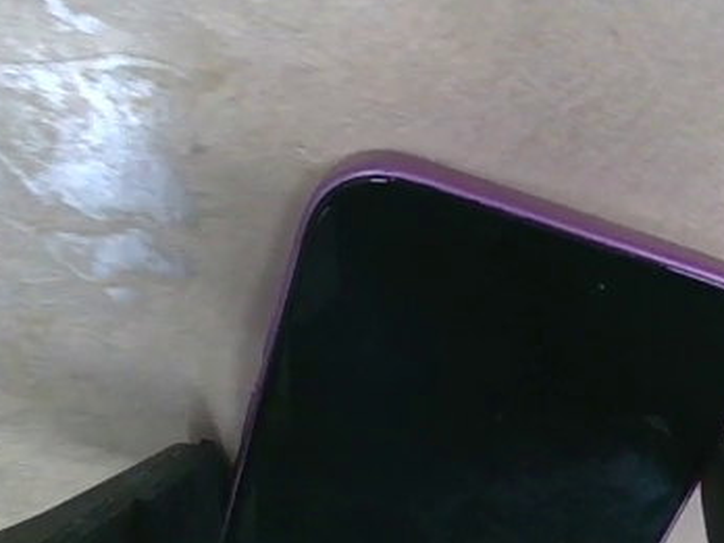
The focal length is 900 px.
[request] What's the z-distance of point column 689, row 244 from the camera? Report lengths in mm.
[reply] around 131 millimeters
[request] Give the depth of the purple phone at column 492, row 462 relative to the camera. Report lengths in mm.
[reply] around 140 millimeters
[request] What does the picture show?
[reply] A phone-like object with a dark face and a purple edge lies on a worn beige surface, with dark gripper fingers at the edges of the view.
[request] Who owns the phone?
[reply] Can't tell from the photo.
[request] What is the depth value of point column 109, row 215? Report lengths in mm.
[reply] around 137 millimeters
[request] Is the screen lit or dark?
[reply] It's dark.
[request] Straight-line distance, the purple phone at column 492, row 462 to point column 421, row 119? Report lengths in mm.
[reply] around 55 millimeters
